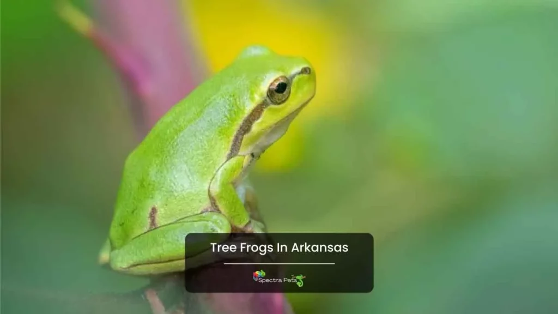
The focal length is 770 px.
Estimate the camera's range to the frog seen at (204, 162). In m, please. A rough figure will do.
0.11 m.
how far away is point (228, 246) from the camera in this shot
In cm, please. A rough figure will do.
11 cm.
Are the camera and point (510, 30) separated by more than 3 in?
Yes.
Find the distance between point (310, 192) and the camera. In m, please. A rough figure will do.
0.13 m.
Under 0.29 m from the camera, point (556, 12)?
Yes.
